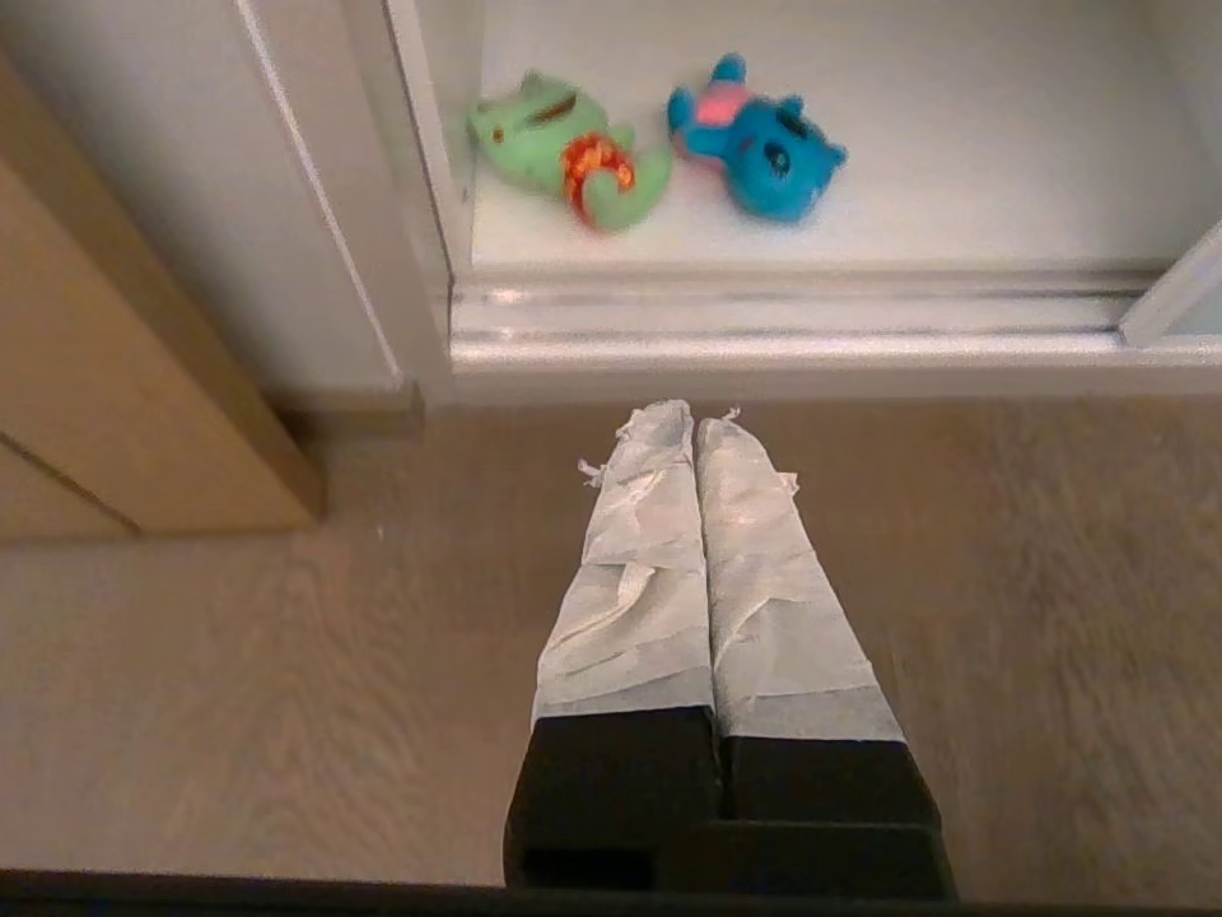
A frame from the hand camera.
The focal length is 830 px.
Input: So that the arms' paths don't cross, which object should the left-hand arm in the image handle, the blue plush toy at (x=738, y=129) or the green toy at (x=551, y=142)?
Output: The green toy
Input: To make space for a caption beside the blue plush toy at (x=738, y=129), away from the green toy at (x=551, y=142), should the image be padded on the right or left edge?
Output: Right
